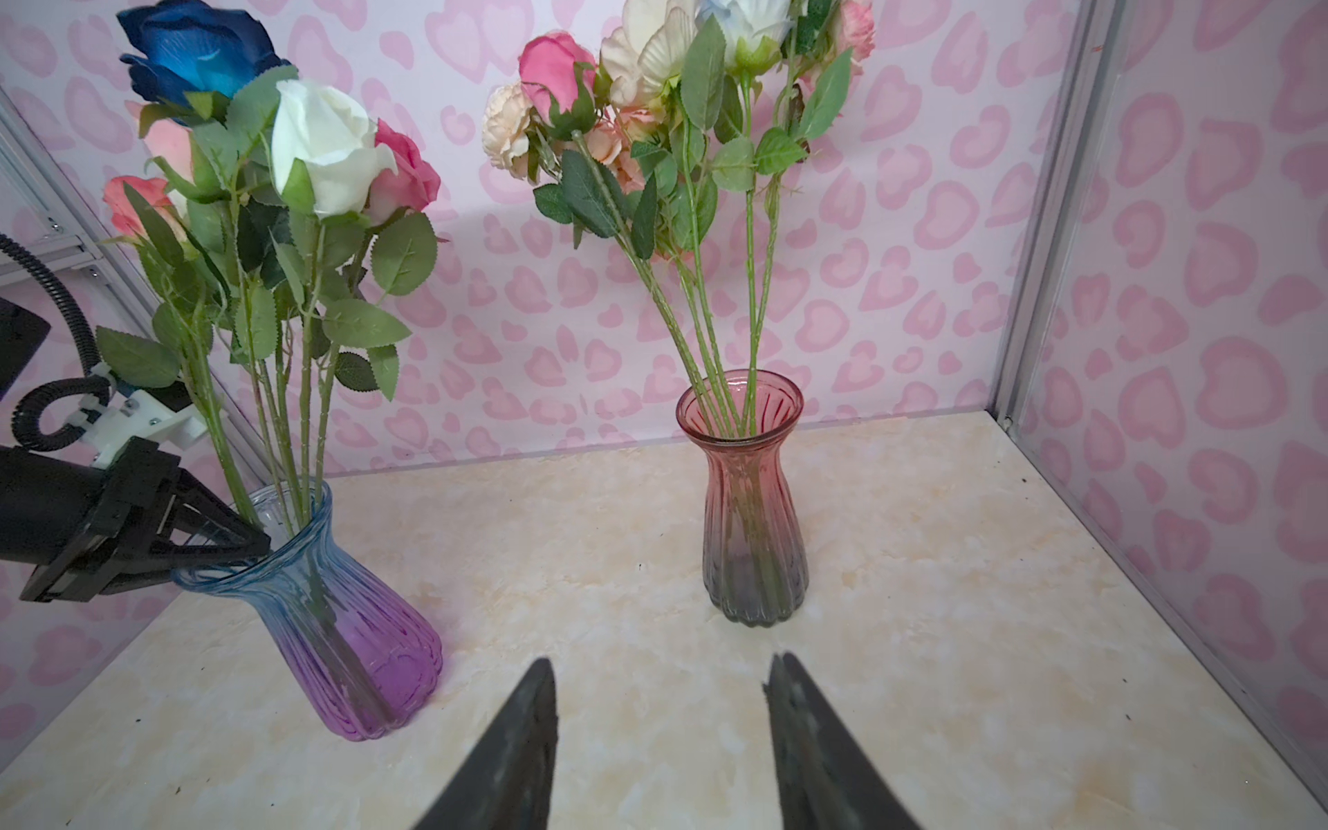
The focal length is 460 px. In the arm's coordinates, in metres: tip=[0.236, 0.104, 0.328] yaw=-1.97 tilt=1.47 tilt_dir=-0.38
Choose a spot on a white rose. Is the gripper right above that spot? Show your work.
White rose: pixel (325, 131)
Going straight down, the gripper lands: below the image
Offset right in the image ≈ -0.133 m
Offset up in the image ≈ 0.195 m
Image right, in the arm's axes = (cos(yaw), sin(yaw)) = (cos(-1.97), sin(-1.97)) = (-0.389, -0.921)
Image up, in the arm's axes = (-sin(yaw), cos(yaw)) = (0.921, -0.389)
Move = offset right * image right + offset up * image up = -0.133 * (-0.389, -0.921) + 0.195 * (0.921, -0.389) = (0.231, 0.047) m
Goal = tip + move = (0.236, 0.104) + (0.231, 0.047) = (0.467, 0.151) m
Length of the move = sqrt(0.231^2 + 0.047^2) = 0.236 m
Lined up (within 0.02 m)? 0.236 >= 0.02, so no
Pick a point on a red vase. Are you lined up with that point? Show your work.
Red vase: pixel (754, 557)
Going straight down, the gripper lands: below the image
Offset right in the image ≈ 0.042 m
Offset up in the image ≈ 0.225 m
Image right, in the arm's axes = (cos(yaw), sin(yaw)) = (cos(-1.97), sin(-1.97)) = (-0.389, -0.921)
Image up, in the arm's axes = (-sin(yaw), cos(yaw)) = (0.921, -0.389)
Move = offset right * image right + offset up * image up = 0.042 * (-0.389, -0.921) + 0.225 * (0.921, -0.389) = (0.191, -0.126) m
Goal = tip + move = (0.236, 0.104) + (0.191, -0.126) = (0.427, -0.022) m
Length of the move = sqrt(0.191^2 + (-0.126)^2) = 0.229 m
Lined up (within 0.02 m)? 0.229 >= 0.02, so no
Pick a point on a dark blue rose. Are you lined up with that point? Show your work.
Dark blue rose: pixel (205, 47)
Going straight down, the gripper lands: below the image
Offset right in the image ≈ -0.231 m
Offset up in the image ≈ 0.280 m
Image right, in the arm's axes = (cos(yaw), sin(yaw)) = (cos(-1.97), sin(-1.97)) = (-0.389, -0.921)
Image up, in the arm's axes = (-sin(yaw), cos(yaw)) = (0.921, -0.389)
Move = offset right * image right + offset up * image up = -0.231 * (-0.389, -0.921) + 0.280 * (0.921, -0.389) = (0.348, 0.104) m
Goal = tip + move = (0.236, 0.104) + (0.348, 0.104) = (0.584, 0.208) m
Length of the move = sqrt(0.348^2 + 0.104^2) = 0.363 m
Lined up (within 0.02 m)? 0.363 >= 0.02, so no
